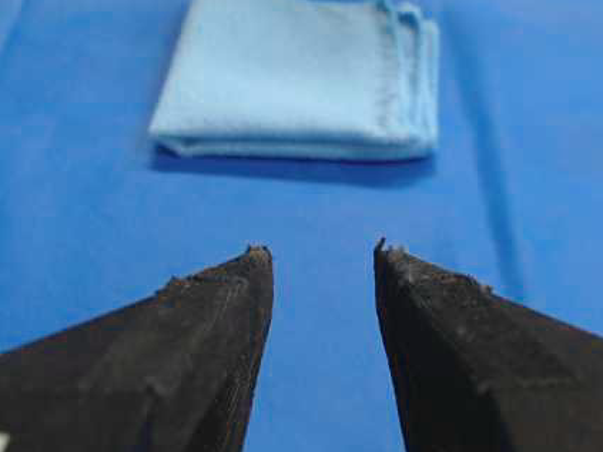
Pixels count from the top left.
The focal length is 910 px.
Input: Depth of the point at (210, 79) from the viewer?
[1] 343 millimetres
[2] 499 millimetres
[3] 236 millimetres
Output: 2
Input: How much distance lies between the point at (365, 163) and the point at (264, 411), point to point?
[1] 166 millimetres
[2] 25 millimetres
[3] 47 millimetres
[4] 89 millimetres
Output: 1
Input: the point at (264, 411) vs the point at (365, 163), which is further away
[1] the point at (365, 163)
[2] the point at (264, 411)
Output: 1
